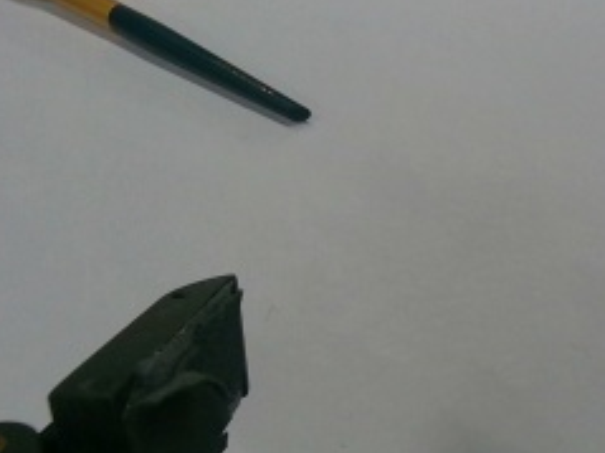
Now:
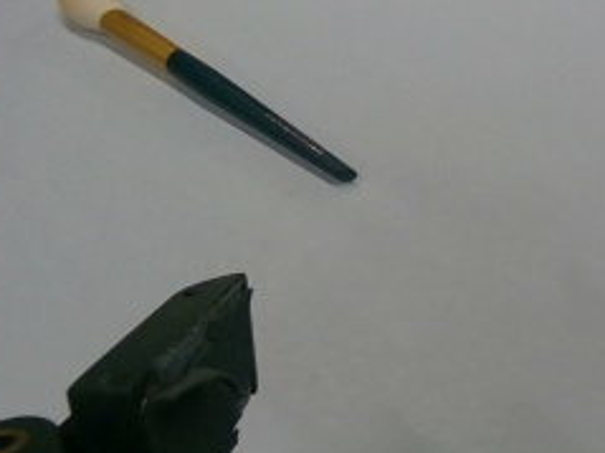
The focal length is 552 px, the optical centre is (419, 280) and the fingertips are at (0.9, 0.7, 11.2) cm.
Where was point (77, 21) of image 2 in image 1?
out of view
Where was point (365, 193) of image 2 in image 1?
[321, 134]
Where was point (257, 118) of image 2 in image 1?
[204, 65]
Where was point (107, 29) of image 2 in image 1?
out of view
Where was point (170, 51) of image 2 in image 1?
[111, 7]
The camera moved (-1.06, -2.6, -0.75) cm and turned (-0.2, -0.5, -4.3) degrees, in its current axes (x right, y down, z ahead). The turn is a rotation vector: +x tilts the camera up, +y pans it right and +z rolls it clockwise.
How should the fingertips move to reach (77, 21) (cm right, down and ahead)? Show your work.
Match in image 1: out of view, so can't triangulate
Depth by eye ≈ 25.5 cm
Right of the camera ≈ -16.0 cm
Down from the camera ≈ -12.1 cm
From the fingertips = (right, down, depth) − fingertips = (-16.0, -12.1, 25.5) − (0.9, 0.7, 11.2) = (-16.9, -12.8, 14.3) cm
If I closed now, would that point be between the fingertips? no
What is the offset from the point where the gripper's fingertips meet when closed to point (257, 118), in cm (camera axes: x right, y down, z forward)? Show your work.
Match in image 1: (204, 65)
Lens distortion: small
Corrected for the turn = (204, 65) rotated by (0.2, 0.5, 4.3) degrees = (226, 48)
Parallax in y = 48 − 118 = -70 px
Pixels from centre = 48 − 280 = -232 px
Depth = (focal length × move down − pixels from centre × move ahead) ÷ parallax = (552 × (-2.6) − (-232) × (-0.75)) ÷ (-70) = (-1435.2 − 174) ÷ (-70) = -1609.2 ÷ (-70) = 23.0 cm
Right of the camera = (x − centre x) × depth ÷ focal length = (257 − 419) × 23.0 ÷ 552 = -6.8 cm
Down from the camera = (y − centre y) × depth ÷ focal length = (118 − 280) × 23.0 ÷ 552 = -6.8 cm
From the fingertips = (right, down, depth) − fingertips = (-6.8, -6.8, 23.0) − (0.9, 0.7, 11.2) = (-7.7, -7.5, 11.8) cm
If I closed now, would that point be between the fingertips? no
